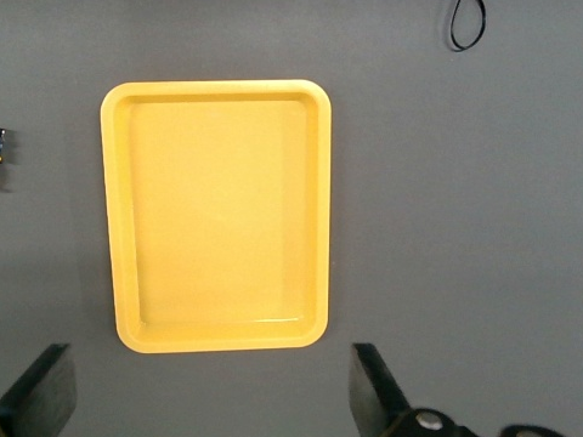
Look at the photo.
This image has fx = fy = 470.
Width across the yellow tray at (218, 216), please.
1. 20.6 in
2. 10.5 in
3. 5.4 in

2

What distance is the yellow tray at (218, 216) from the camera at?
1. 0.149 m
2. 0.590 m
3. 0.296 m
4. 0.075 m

2

